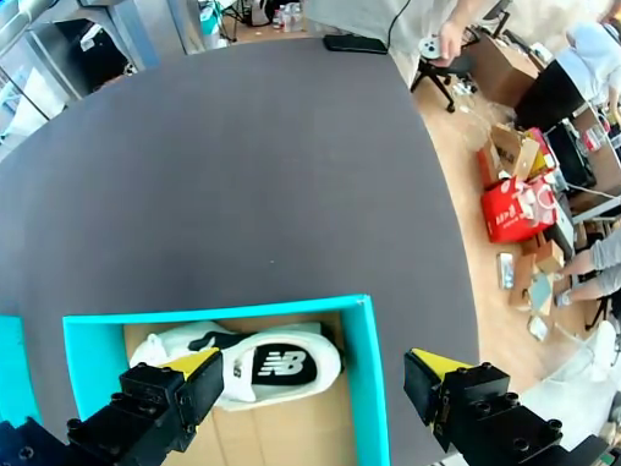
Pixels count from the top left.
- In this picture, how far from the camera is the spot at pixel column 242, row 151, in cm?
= 42.8
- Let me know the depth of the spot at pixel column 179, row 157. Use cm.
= 42.1
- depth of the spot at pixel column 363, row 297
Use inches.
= 8.9
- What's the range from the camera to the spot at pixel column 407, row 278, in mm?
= 378
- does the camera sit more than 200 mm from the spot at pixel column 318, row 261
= yes
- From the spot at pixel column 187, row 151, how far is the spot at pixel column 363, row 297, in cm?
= 40.1
